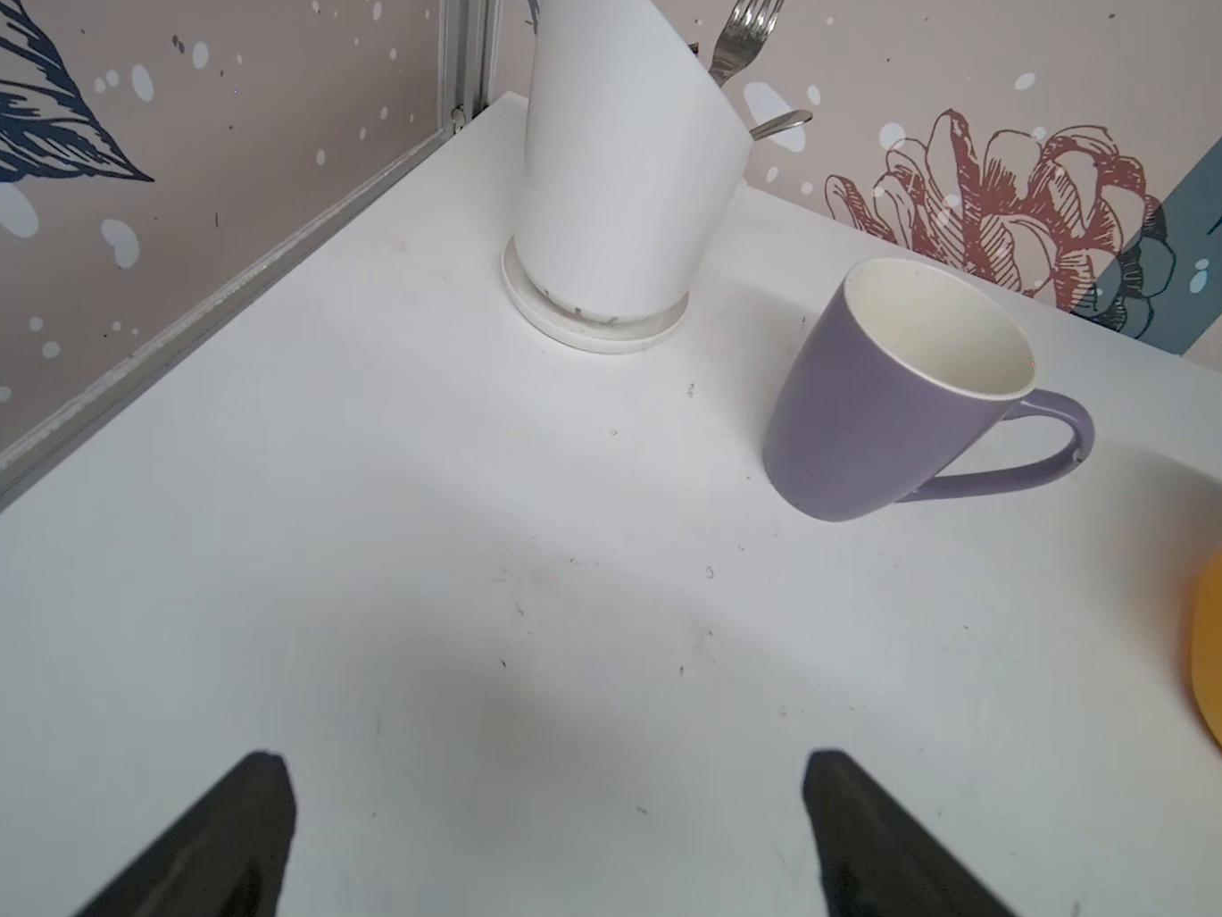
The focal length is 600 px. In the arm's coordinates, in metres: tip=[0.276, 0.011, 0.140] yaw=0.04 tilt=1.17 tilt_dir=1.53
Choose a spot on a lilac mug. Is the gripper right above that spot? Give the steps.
Lilac mug: at (911, 371)
Spot straight below the gripper: (478, 877)
Offset right in the image: about 0.140 m
Offset up in the image: about 0.137 m
Image right, in the arm's axes = (cos(yaw), sin(yaw)) = (cos(0.04), sin(0.04)) = (0.999, 0.040)
Image up, in the arm's axes = (-sin(yaw), cos(yaw)) = (-0.040, 0.999)
Move = offset right * image right + offset up * image up = 0.140 * (0.999, 0.040) + 0.137 * (-0.040, 0.999) = (0.134, 0.142) m
Target = tip + move = (0.276, 0.011) + (0.134, 0.142) = (0.410, 0.153) m
Length of the move = sqrt(0.134^2 + 0.142^2) = 0.195 m
Lined up (within 0.02 m)? 0.195 >= 0.02, so no
